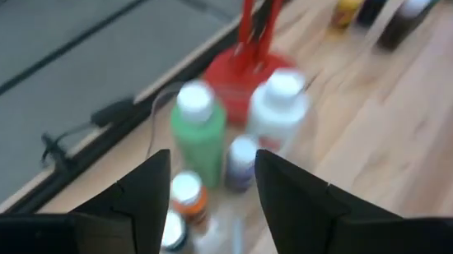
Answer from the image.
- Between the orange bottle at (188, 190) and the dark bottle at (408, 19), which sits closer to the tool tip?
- the orange bottle
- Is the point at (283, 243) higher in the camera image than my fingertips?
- no
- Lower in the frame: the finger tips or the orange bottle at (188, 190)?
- the orange bottle at (188, 190)
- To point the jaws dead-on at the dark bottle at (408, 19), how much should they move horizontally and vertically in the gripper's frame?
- right 30.6 cm, up 5.4 cm
